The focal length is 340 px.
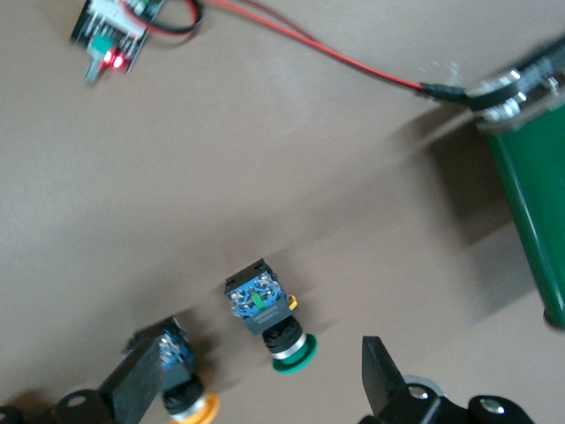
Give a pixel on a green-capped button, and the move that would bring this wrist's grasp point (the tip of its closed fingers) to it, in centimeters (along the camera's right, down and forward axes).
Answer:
(269, 318), offset (-0.1, 0.9, 7.2)

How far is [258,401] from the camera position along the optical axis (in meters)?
0.28

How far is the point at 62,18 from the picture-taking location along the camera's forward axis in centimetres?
20.4

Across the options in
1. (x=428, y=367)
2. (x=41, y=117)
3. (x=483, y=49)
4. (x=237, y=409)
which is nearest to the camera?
(x=41, y=117)

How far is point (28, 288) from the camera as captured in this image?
0.23m

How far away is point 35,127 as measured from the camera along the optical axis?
214mm

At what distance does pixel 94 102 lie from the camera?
0.711ft

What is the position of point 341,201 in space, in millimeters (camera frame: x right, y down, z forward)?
(42, -11, 257)

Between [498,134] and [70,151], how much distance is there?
0.871 feet

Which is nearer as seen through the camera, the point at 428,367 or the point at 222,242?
the point at 222,242

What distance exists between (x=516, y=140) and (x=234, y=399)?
276 mm

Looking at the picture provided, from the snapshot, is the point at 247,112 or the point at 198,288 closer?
the point at 247,112

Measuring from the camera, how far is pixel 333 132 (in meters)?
0.24

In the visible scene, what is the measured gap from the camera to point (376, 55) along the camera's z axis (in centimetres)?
23.8

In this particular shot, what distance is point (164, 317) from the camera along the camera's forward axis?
256mm

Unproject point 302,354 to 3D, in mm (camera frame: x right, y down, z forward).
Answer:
(12, 101, 248)

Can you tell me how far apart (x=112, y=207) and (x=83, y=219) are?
21 millimetres

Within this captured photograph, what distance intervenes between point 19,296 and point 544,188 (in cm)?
35.0

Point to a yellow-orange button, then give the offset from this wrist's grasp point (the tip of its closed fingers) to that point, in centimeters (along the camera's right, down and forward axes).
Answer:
[185, 389], offset (-6.1, 6.2, 8.0)
